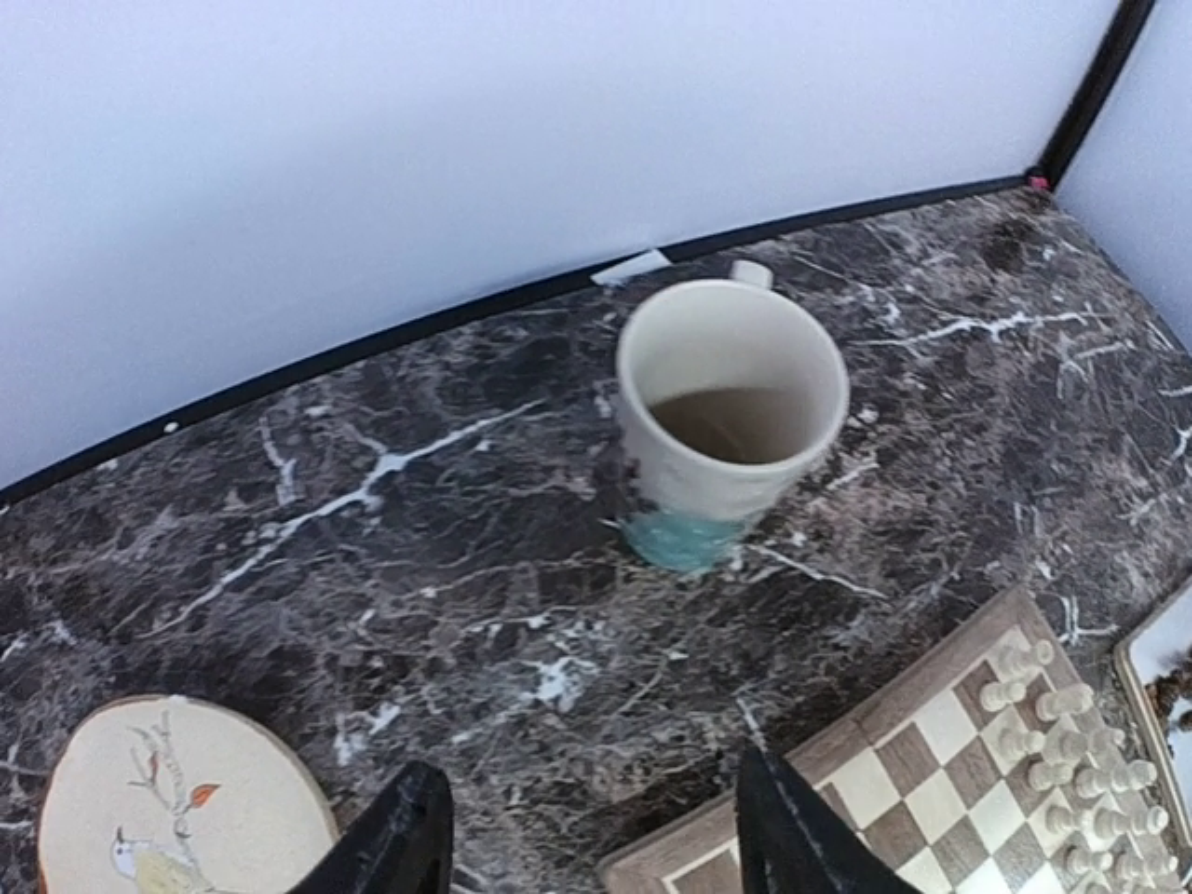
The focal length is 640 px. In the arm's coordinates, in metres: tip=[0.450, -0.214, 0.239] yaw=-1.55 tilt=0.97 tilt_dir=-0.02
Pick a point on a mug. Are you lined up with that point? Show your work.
Mug: at (731, 373)
Where the gripper would land if lowered straight down: (572, 799)
Offset right in the image ≈ 0.075 m
Offset up in the image ≈ 0.184 m
Image right, in the arm's axes = (cos(yaw), sin(yaw)) = (cos(-1.55), sin(-1.55)) = (0.021, -1.000)
Image up, in the arm's axes = (-sin(yaw), cos(yaw)) = (1.000, 0.021)
Move = offset right * image right + offset up * image up = 0.075 * (0.021, -1.000) + 0.184 * (1.000, 0.021) = (0.186, -0.071) m
New position = tip + move = (0.450, -0.214) + (0.186, -0.071) = (0.636, -0.285) m
Distance to move = sqrt(0.186^2 + (-0.071)^2) = 0.199 m
Lined up (within 0.02 m)? 0.199 >= 0.02, so no
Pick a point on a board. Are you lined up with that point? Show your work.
Board: at (913, 772)
Where the gripper would land if lowered straight down: (572, 799)
Offset right in the image ≈ 0.170 m
Offset up in the image ≈ -0.004 m
Image right, in the arm's axes = (cos(yaw), sin(yaw)) = (cos(-1.55), sin(-1.55)) = (0.021, -1.000)
Image up, in the arm's axes = (-sin(yaw), cos(yaw)) = (1.000, 0.021)
Move = offset right * image right + offset up * image up = 0.170 * (0.021, -1.000) + (-0.004) * (1.000, 0.021) = (0.000, -0.170) m
New position = tip + move = (0.450, -0.214) + (0.000, -0.170) = (0.450, -0.384) m
Distance to move = sqrt(0.000^2 + (-0.170)^2) = 0.170 m
Lined up (within 0.02 m)? 0.170 >= 0.02, so no
